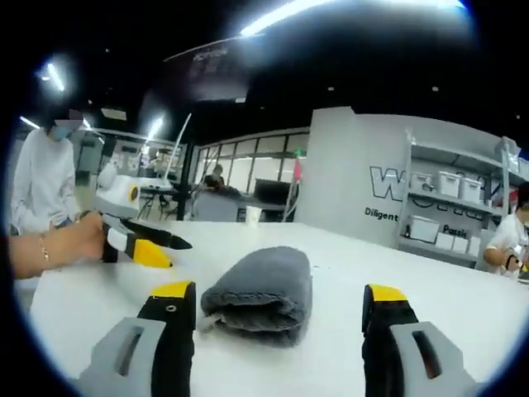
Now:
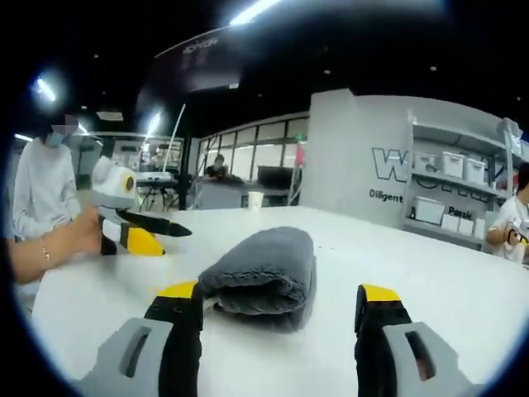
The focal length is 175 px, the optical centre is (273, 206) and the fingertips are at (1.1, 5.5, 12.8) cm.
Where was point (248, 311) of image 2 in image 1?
[249, 327]
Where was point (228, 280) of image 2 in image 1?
[233, 299]
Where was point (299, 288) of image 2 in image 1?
[299, 309]
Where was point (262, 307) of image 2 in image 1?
[262, 324]
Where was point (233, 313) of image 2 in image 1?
[235, 329]
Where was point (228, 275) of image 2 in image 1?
[233, 294]
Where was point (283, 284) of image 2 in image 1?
[283, 305]
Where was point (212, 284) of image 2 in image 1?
[215, 301]
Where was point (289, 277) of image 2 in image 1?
[290, 298]
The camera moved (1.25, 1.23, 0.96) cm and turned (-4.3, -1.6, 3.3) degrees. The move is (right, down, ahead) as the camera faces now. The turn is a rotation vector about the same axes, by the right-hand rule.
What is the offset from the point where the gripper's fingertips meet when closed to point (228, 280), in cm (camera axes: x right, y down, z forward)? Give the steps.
Match in image 1: (233, 299)
Lens distortion: large, but it has little effect on this depth
Corrected for the turn = (233, 299) rotated by (4.3, 1.6, -3.3) degrees = (244, 284)
Shift in x = 244 − 228 = 16 px
Pixels from centre = 244 − 273 = -29 px
Depth = (focal length × move right − pixels from centre × move ahead) / shift = (175 × 1.25 − (-29) × 0.96) / 16 = (218.75 − (-27.84)) / 16 = 246.59 / 16 = 15.4 cm
Right of the camera ≈ -4.4 cm
Down from the camera ≈ 7.2 cm
From the fingertips = (right, down, depth) − fingertips = (-4.4, 7.2, 15.4) − (1.1, 5.5, 12.8) = (-5.5, 1.7, 2.6) cm
Would closing now pinch that exact spot? no
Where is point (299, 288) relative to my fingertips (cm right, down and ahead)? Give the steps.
Match in image 1: (299, 309)
Lens distortion: too large to triangulate
Estimated depth ≈ 13.3 cm
Right of the camera ≈ 2.1 cm
Down from the camera ≈ 6.9 cm
From the fingertips = (right, down, depth) − fingertips = (2.1, 6.9, 13.3) − (1.1, 5.5, 12.8) = (1.0, 1.4, 0.5) cm
Would closing now pinch that exact spot? maybe
